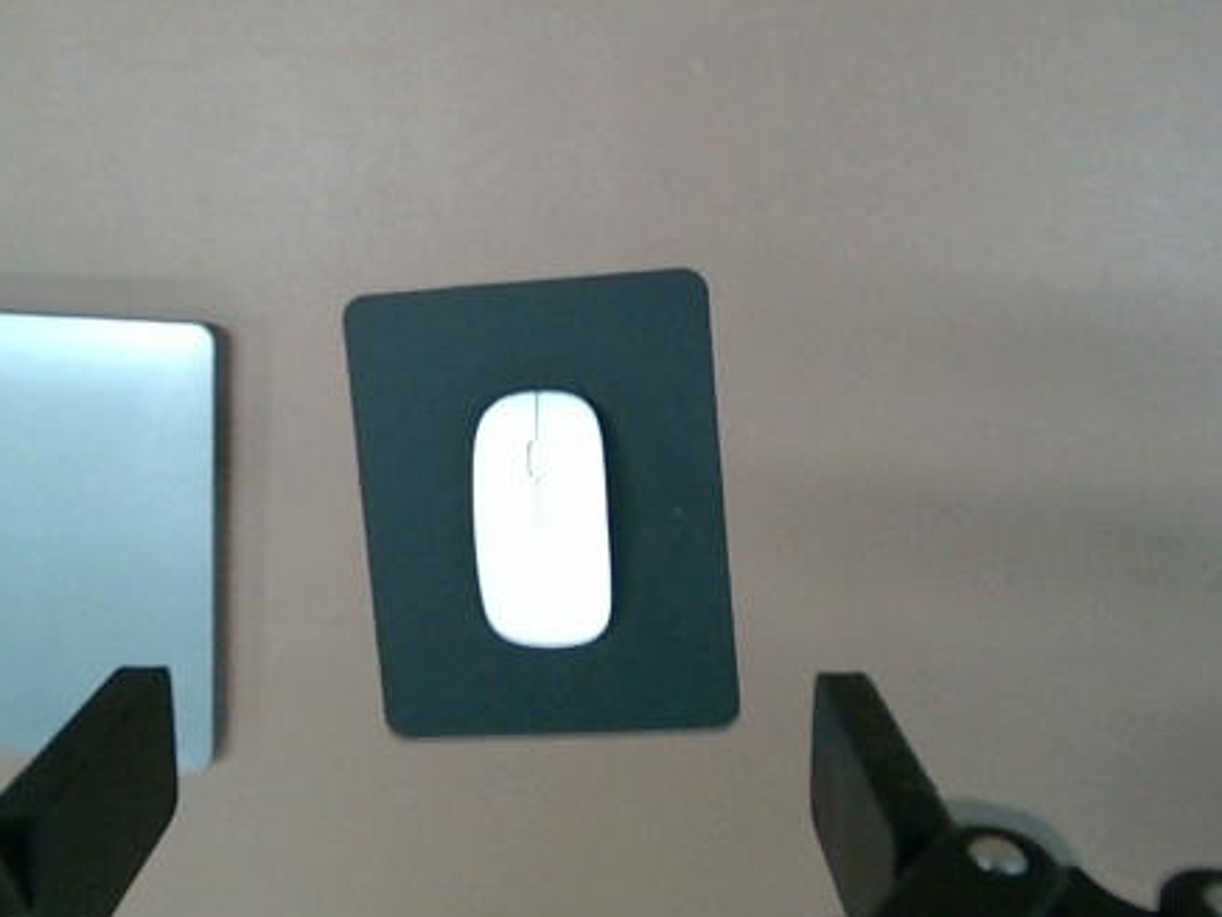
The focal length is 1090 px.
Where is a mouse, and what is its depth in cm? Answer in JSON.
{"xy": [545, 517], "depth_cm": 46.7}
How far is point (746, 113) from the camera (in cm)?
46.5
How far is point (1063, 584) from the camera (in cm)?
46.7
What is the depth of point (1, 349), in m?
0.502
